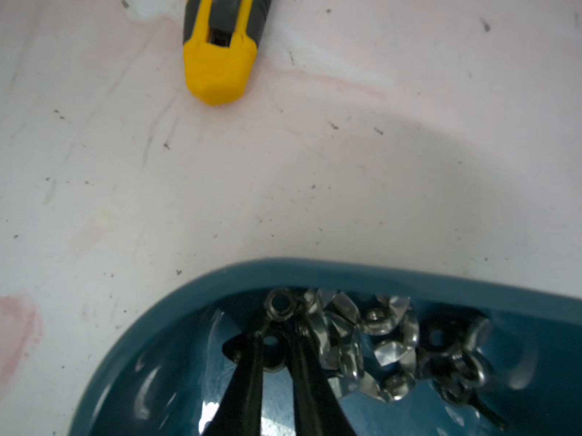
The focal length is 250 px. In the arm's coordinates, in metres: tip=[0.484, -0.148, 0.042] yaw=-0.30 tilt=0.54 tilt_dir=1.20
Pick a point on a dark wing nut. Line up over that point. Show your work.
Dark wing nut: pixel (271, 349)
Where the gripper would land: (277, 339)
Gap right in the image: about -0.003 m
Gap up in the image: about -0.004 m
Image right, in the arm's axes = (cos(yaw), sin(yaw)) = (cos(-0.30), sin(-0.30)) = (0.955, -0.296)
Image up, in the arm's axes = (-sin(yaw), cos(yaw)) = (0.296, 0.955)
Move = gap right * image right + gap up * image up = -0.003 * (0.955, -0.296) + (-0.004) * (0.296, 0.955) = (-0.004, -0.003) m
Goal = tip + move = (0.484, -0.148) + (-0.004, -0.003) = (0.480, -0.151) m
Length of the move = sqrt((-0.004)^2 + (-0.003)^2) = 0.005 m
Lined up already (within 0.02 m)? 0.005 < 0.02, so yes
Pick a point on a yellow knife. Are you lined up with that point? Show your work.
Yellow knife: pixel (219, 56)
Where the gripper would land: (277, 339)
Gap right in the image: about -0.023 m
Gap up in the image: about 0.113 m
Image right, in the arm's axes = (cos(yaw), sin(yaw)) = (cos(-0.30), sin(-0.30)) = (0.955, -0.296)
Image up, in the arm's axes = (-sin(yaw), cos(yaw)) = (0.296, 0.955)
Move = gap right * image right + gap up * image up = -0.023 * (0.955, -0.296) + 0.113 * (0.296, 0.955) = (0.011, 0.115) m
Goal = tip + move = (0.484, -0.148) + (0.011, 0.115) = (0.495, -0.033) m
Length of the move = sqrt(0.011^2 + 0.115^2) = 0.116 m
Lined up (within 0.02 m)? 0.116 >= 0.02, so no
